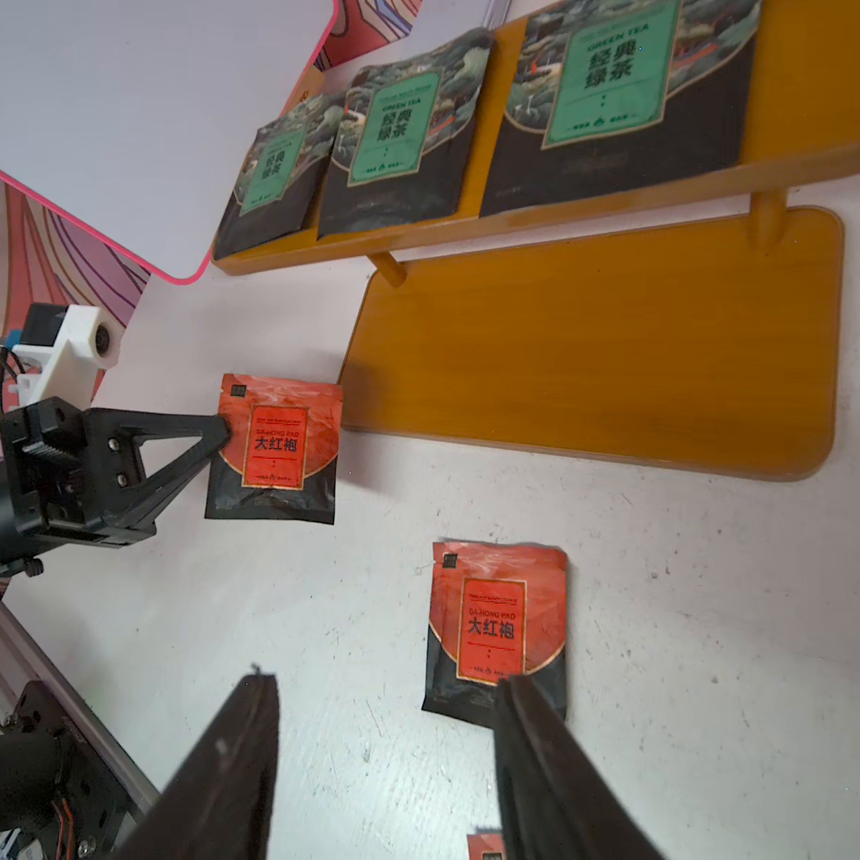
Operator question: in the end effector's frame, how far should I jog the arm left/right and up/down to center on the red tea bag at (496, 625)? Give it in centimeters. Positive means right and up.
(5.4, -11.7)
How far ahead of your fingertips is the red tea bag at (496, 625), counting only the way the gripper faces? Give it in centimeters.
12.7
